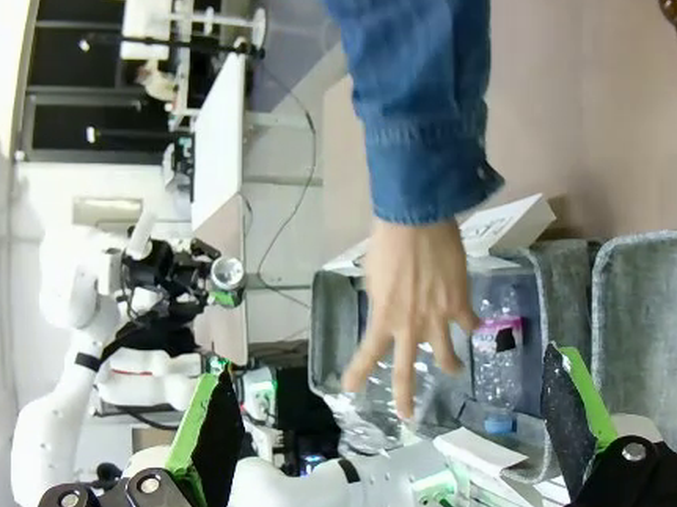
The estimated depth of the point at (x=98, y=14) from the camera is 166.4 in.
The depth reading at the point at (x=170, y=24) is 152.1 in.
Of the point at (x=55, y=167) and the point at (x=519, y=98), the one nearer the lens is the point at (x=519, y=98).
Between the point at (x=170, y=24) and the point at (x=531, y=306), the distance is 157.7 in.
